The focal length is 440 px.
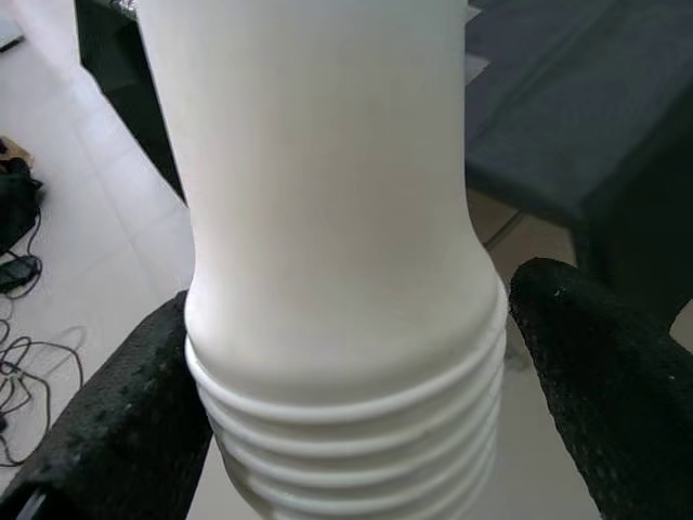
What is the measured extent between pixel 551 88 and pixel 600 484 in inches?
7.06

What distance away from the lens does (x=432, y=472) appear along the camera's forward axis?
6.3 centimetres

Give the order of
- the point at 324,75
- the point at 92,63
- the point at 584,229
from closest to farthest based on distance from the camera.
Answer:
1. the point at 324,75
2. the point at 584,229
3. the point at 92,63

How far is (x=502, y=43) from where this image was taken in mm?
231

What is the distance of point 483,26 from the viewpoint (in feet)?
0.809

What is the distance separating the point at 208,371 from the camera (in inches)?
2.61

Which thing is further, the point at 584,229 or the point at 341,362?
the point at 584,229

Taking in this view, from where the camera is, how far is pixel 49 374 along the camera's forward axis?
1.124 metres

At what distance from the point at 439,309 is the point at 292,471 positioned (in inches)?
1.19

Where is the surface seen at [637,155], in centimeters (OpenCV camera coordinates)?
(10.6, -3.6, 16.3)

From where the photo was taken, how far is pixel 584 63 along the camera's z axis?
8.03 inches

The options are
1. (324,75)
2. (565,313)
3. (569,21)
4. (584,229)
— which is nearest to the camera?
(324,75)

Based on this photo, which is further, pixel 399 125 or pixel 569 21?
pixel 569 21

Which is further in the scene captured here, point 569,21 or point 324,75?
point 569,21

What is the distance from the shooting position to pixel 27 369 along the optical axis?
115.6 centimetres

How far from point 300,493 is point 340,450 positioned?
1.0 cm

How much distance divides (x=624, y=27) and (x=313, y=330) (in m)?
0.236

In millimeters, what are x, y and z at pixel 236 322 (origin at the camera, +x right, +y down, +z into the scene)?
(-16, 10, 63)

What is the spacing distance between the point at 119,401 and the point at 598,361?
7.1 cm

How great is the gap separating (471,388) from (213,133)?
4.9 cm

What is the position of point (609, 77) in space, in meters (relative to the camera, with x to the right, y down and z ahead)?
(0.114, -0.077, 0.193)

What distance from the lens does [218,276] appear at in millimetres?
65

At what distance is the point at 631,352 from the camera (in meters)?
0.064
